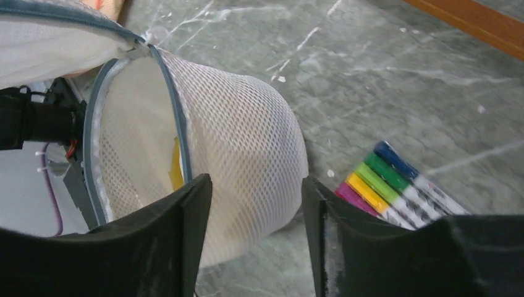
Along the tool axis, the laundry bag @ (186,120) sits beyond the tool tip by 21 mm.
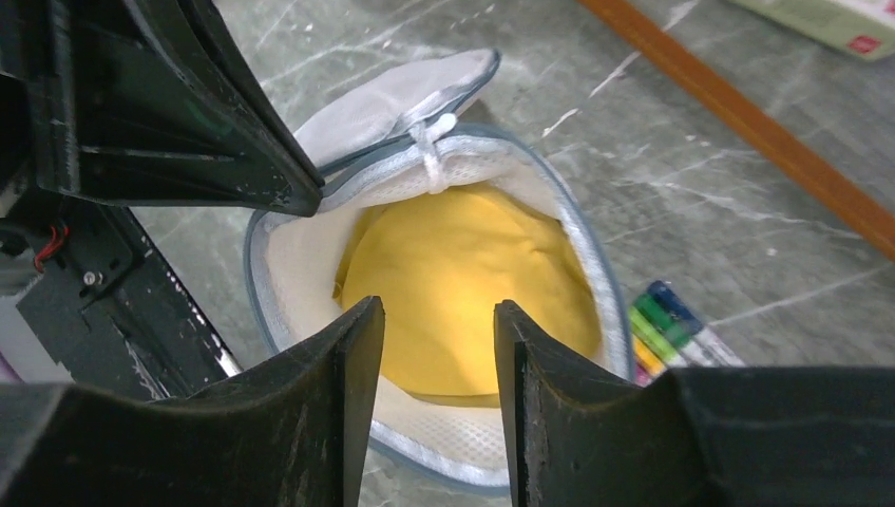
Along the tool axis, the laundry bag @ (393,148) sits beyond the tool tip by 87 mm.
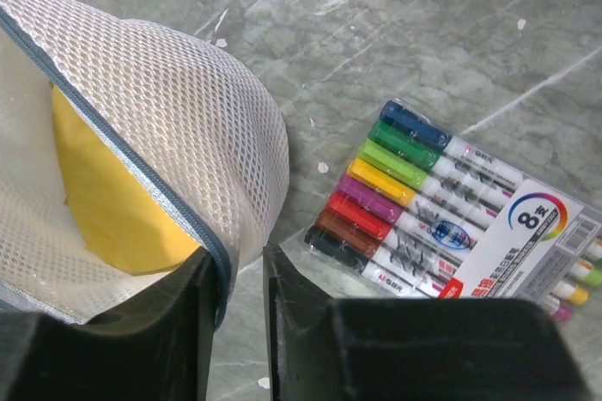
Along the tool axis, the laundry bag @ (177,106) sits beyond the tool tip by 40 mm.
